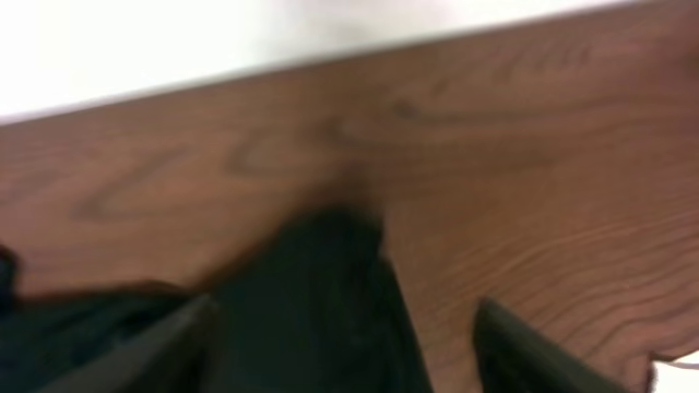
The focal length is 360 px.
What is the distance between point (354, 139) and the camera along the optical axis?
0.340 m

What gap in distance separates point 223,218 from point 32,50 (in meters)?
0.191

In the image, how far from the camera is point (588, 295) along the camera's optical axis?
0.304 m

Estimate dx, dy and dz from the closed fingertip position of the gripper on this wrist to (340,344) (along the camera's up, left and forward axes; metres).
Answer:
(-0.088, 0.005, 0.195)

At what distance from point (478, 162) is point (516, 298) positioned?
126 mm

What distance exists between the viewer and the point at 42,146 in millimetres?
332

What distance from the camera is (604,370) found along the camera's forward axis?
287mm

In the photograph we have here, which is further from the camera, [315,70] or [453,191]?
[315,70]

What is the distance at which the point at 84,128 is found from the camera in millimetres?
338

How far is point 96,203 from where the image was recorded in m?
0.318

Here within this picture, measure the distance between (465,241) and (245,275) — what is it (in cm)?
19.5

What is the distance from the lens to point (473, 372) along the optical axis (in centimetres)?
28.6

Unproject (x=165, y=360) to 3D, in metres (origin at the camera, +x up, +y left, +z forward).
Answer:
(-0.033, 0.036, 0.070)

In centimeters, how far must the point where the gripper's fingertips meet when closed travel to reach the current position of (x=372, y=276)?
21.5

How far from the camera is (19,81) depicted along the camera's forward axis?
29.3 cm

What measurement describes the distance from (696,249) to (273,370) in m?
0.386

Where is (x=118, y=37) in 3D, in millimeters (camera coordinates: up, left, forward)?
(123, 179, 275)

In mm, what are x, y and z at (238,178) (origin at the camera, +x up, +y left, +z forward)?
(15, 99, 327)

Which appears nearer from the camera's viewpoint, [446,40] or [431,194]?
[431,194]

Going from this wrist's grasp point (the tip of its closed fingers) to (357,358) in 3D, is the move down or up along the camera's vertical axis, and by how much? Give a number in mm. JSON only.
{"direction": "down", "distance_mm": 98}

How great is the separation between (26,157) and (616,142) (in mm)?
565

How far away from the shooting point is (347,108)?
349 mm

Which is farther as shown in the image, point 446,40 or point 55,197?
point 446,40

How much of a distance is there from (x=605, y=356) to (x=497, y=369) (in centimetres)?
28.9

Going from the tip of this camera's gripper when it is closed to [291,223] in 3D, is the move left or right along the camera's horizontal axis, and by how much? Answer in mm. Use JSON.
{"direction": "left", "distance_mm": 49}
